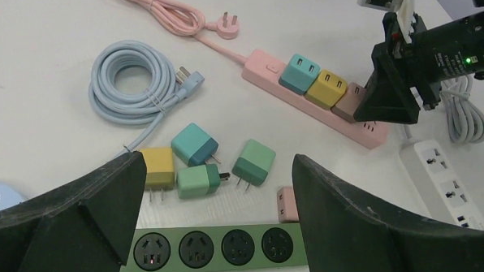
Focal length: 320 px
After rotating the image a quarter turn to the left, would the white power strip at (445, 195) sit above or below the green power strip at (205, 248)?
above
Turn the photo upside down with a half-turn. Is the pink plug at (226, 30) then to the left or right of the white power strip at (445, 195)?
right
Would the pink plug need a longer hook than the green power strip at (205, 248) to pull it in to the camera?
yes
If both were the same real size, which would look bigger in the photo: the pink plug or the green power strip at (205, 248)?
the green power strip
